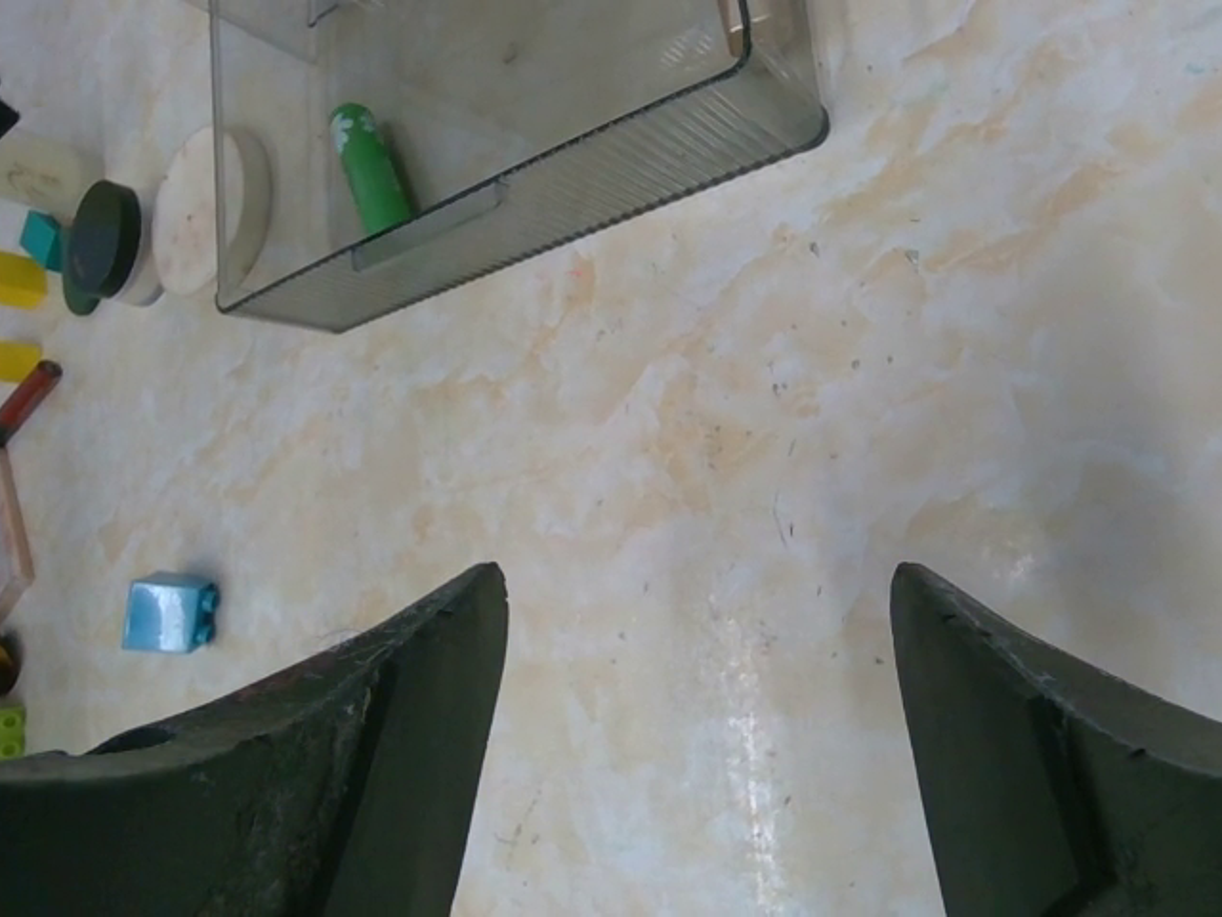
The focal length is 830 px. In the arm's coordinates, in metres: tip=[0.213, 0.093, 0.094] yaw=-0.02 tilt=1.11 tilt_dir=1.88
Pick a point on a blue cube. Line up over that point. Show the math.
Blue cube: at (170, 606)
Spot straight below the gripper: (878, 580)
Error right in the image: about -0.334 m
Error up in the image: about -0.013 m
Image right, in the arm's axes = (cos(yaw), sin(yaw)) = (cos(-0.02), sin(-0.02)) = (1.000, -0.020)
Image up, in the arm's axes = (-sin(yaw), cos(yaw)) = (0.020, 1.000)
Move = error right * image right + error up * image up = -0.334 * (1.000, -0.020) + (-0.013) * (0.020, 1.000) = (-0.334, -0.006) m
Target = tip + move = (0.213, 0.093) + (-0.334, -0.006) = (-0.121, 0.087) m
Distance to move = sqrt((-0.334)^2 + (-0.006)^2) = 0.334 m
Lined up to begin with (within 0.02 m)? 0.334 >= 0.02, so no
